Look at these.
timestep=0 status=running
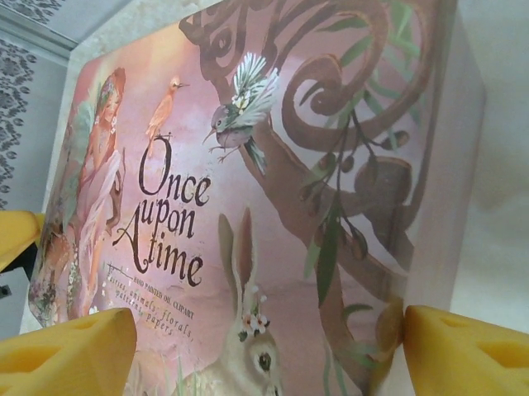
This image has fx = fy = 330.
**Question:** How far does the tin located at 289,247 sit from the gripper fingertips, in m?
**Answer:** ~0.025 meters

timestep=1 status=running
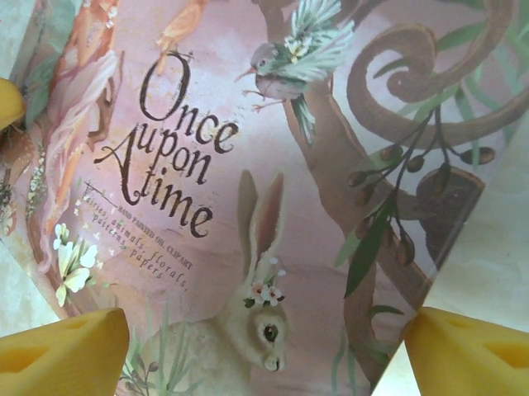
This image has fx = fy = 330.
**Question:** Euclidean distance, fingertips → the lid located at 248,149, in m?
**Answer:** ~0.051 meters

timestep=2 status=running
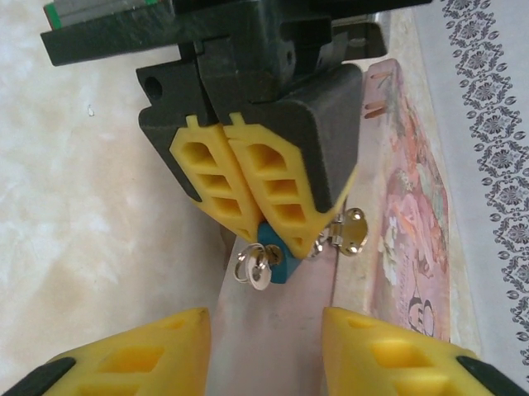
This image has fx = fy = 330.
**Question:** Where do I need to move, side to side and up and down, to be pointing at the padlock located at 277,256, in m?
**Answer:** 0.004 meters right; 0.001 meters up

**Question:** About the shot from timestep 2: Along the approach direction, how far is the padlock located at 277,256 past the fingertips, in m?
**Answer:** ~0.031 meters

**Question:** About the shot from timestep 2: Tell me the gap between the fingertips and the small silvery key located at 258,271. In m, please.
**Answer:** ~0.027 meters

